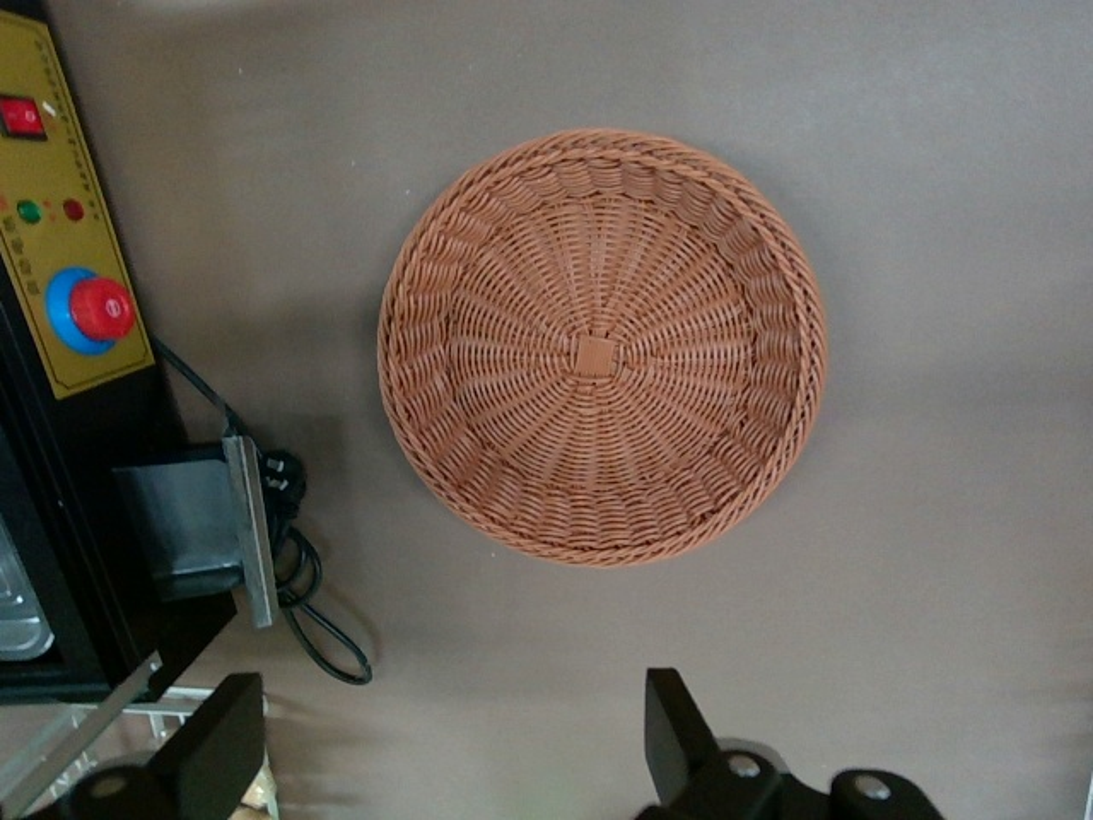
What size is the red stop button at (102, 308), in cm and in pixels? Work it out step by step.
True size ~ 4.2 cm
Edges: (102, 279), (102, 340)
Size in the image = 340 - 279 = 61 px
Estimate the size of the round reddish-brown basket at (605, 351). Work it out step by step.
True size ~ 28.8 cm
Edges: (379, 347), (825, 347)
Size in the image = 825 - 379 = 446 px
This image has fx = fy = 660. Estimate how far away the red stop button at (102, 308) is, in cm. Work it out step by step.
Depth = focal length * true size / size in the image = 660 * 4.2 / 61 = 45.4 cm
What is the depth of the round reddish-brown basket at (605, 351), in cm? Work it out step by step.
Depth = focal length * true size / size in the image = 660 * 28.8 / 446 = 42.6 cm
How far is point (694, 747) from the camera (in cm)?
11.2
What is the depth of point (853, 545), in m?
0.52
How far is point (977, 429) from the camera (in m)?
0.48
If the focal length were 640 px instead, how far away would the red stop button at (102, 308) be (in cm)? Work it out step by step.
Depth = focal length * true size / size in the image = 640 * 4.2 / 61 = 44.1 cm
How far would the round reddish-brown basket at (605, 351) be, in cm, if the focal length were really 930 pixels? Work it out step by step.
Depth = focal length * true size / size in the image = 930 * 28.8 / 446 = 60.1 cm
